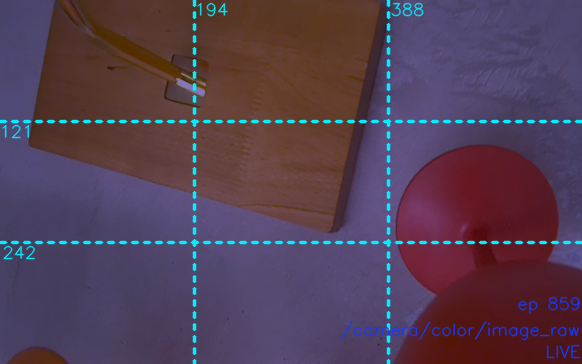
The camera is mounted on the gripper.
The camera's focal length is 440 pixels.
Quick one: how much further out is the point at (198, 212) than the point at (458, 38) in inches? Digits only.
2.4
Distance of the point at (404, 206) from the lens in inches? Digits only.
7.8
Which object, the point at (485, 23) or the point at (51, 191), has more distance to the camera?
point at (51, 191)
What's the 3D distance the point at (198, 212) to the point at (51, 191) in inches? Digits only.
4.6
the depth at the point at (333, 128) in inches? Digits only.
9.5
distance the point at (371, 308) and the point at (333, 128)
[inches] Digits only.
3.9
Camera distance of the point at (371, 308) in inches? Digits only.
9.7
